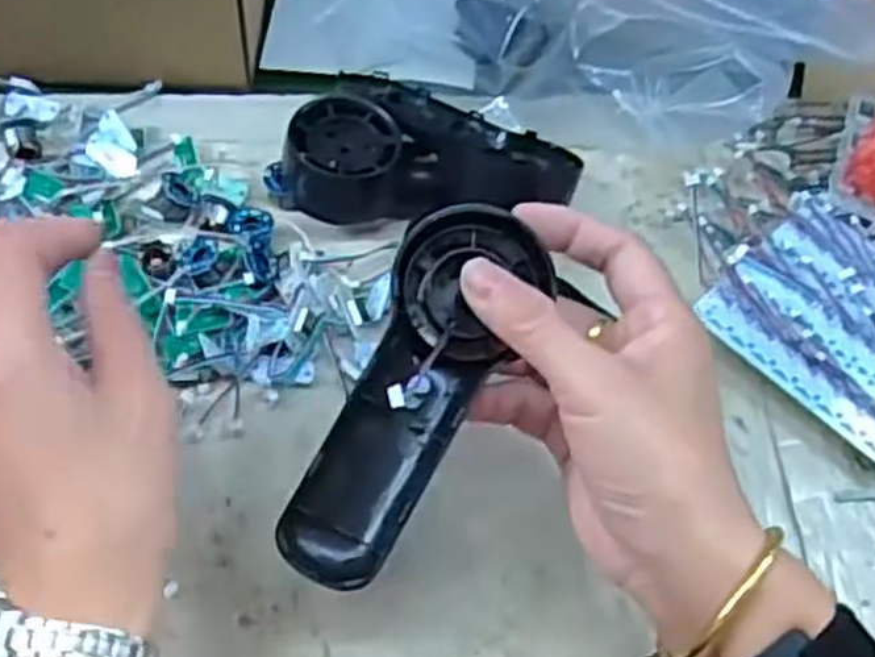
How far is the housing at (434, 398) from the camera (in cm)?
35.9
